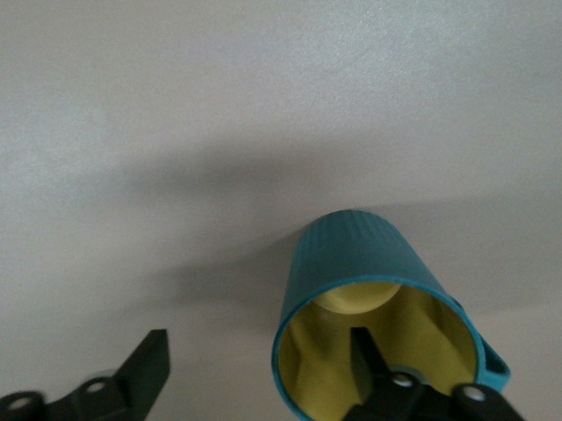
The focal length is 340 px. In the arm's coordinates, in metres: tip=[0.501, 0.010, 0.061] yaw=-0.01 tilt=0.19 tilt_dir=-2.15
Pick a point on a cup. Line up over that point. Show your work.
Cup: at (369, 289)
Where the gripper would land: (276, 270)
Error right in the image: about 0.062 m
Error up in the image: about -0.011 m
Image right, in the arm's axes = (cos(yaw), sin(yaw)) = (cos(-0.01), sin(-0.01)) = (1.000, -0.010)
Image up, in the arm's axes = (-sin(yaw), cos(yaw)) = (0.010, 1.000)
Move = error right * image right + error up * image up = 0.062 * (1.000, -0.010) + (-0.011) * (0.010, 1.000) = (0.062, -0.012) m
Target = tip + move = (0.501, 0.010) + (0.062, -0.012) = (0.563, -0.002) m
Distance to move = sqrt(0.062^2 + (-0.012)^2) = 0.063 m
Lined up to begin with (within 0.02 m)? 0.063 >= 0.02, so no
